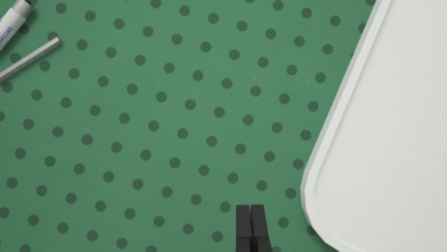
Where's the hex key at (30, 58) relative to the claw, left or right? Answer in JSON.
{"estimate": "left"}
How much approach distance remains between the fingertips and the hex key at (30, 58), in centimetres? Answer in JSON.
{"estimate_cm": 9.4}
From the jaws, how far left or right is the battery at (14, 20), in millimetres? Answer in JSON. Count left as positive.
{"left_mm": 154}
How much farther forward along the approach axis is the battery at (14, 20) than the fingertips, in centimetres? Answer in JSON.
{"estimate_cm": 10.2}
